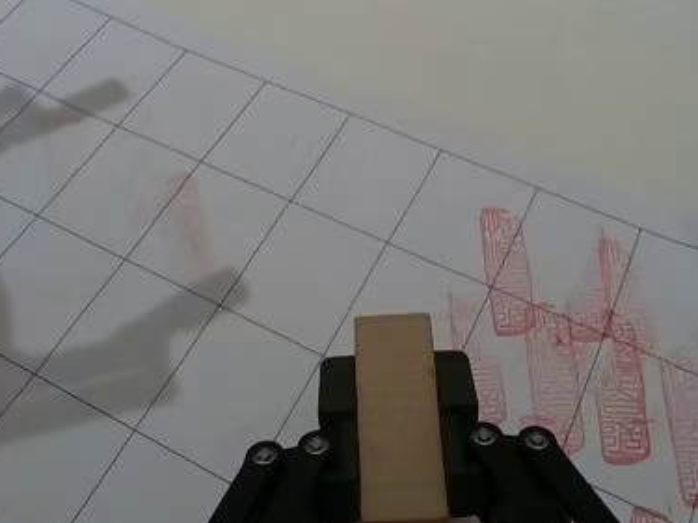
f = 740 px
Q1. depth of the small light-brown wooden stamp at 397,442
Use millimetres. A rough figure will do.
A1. Approximately 157 mm

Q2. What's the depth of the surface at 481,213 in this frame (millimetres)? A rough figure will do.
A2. Approximately 208 mm

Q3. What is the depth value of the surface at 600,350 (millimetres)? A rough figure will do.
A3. Approximately 195 mm

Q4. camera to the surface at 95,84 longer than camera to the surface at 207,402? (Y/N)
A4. Y

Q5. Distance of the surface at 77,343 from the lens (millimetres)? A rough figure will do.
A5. Approximately 205 mm

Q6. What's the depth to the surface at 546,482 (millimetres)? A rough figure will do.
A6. Approximately 146 mm

